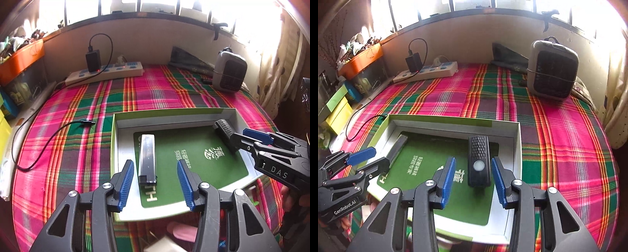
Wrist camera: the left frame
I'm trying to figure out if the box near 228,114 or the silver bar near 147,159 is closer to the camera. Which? The silver bar, by the look of it.
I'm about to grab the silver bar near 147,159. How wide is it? I'd say 2 cm.
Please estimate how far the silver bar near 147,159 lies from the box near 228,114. ~19 cm
